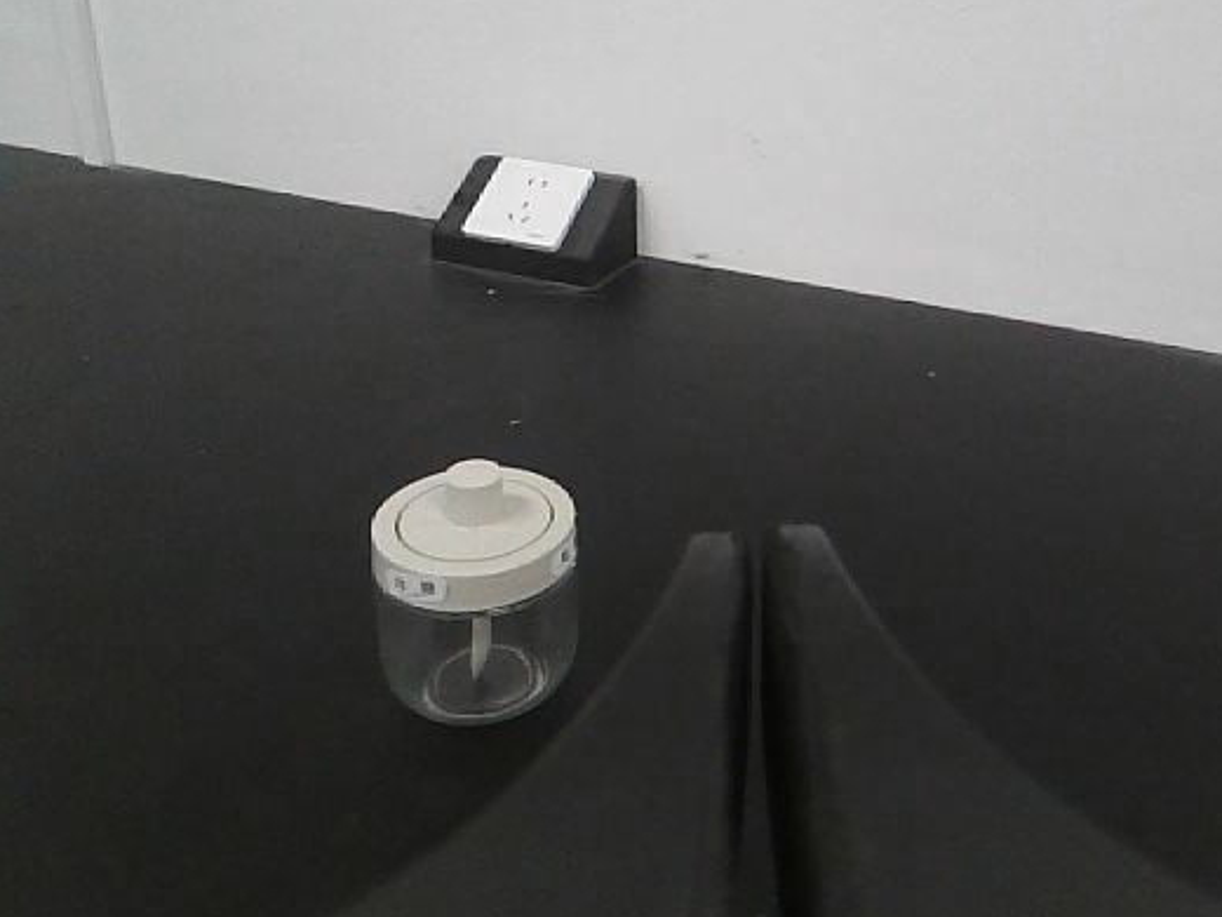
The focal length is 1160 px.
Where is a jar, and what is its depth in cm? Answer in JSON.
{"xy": [473, 544], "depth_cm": 45.4}
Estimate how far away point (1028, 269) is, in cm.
88.8
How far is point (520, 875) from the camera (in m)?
0.068
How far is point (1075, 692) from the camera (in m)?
0.514
